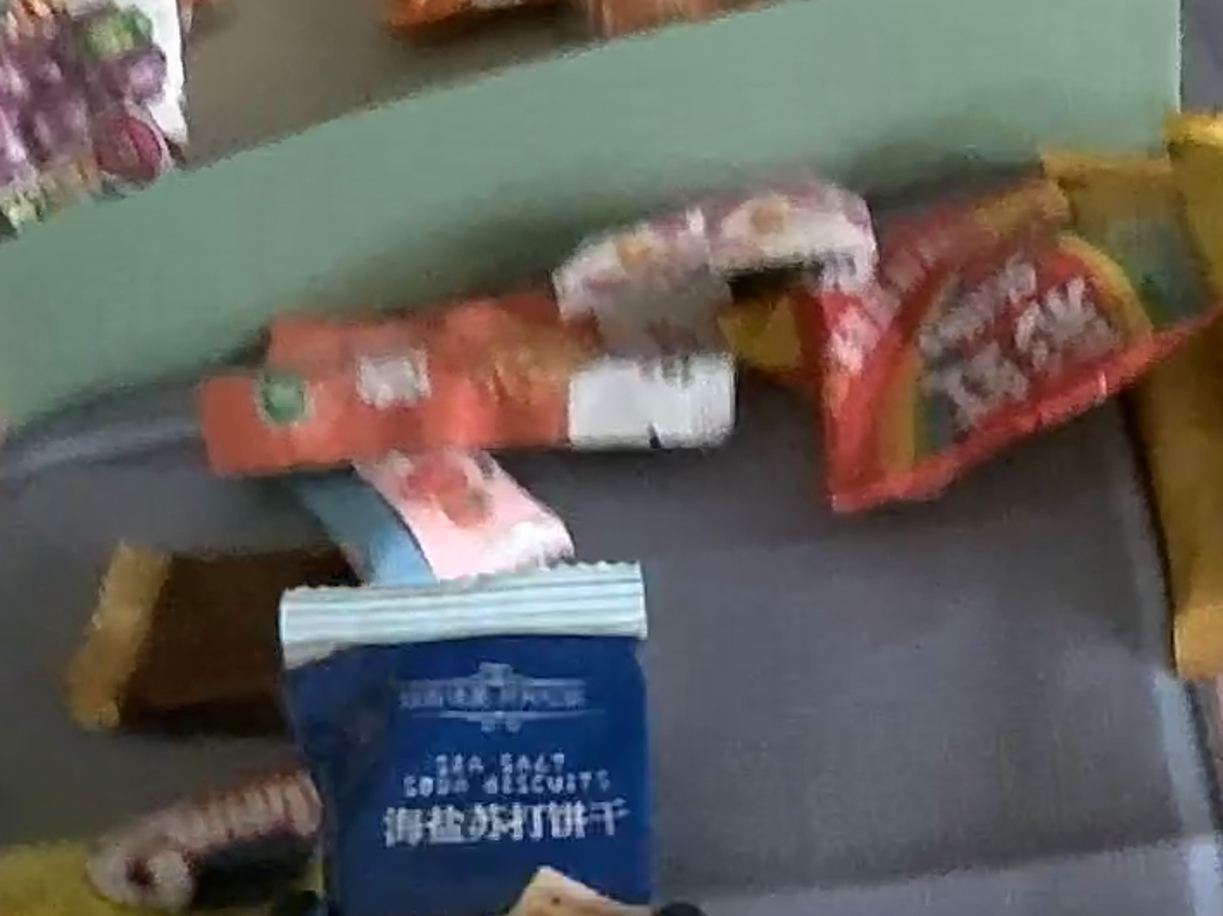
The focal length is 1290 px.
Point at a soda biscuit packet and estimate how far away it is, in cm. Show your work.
Location: (473, 723)
Edge pixels: (305, 759), (647, 732)
Span in pixels = sqrt((647 - 305)^2 + (759 - 732)^2) = 343 px
Physical span: about 4.2 cm
Depth = focal length * physical span / span in pixels = 1290 * 4.2 / 343 = 15.8 cm
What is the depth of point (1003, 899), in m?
0.185
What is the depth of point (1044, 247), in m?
0.216
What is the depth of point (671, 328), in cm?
24.8
